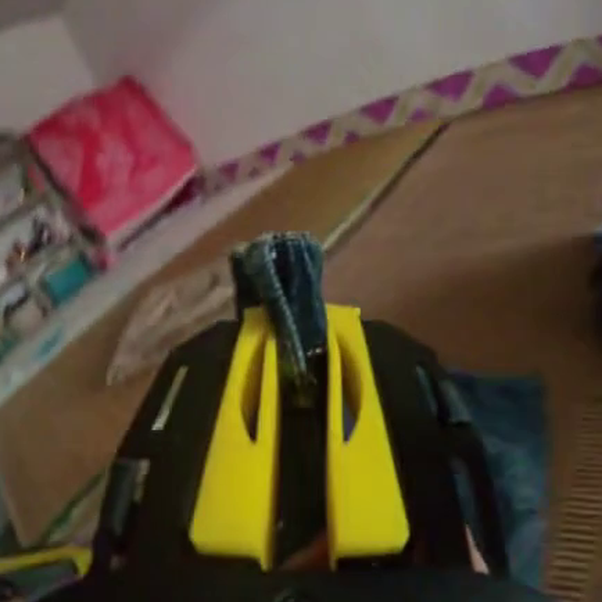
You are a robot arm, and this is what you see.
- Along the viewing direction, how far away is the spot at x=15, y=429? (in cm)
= 105.4
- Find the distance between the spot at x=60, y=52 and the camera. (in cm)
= 264.9
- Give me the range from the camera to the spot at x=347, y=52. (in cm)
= 194.8
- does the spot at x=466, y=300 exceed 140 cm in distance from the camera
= No.
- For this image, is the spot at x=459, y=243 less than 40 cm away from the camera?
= No.
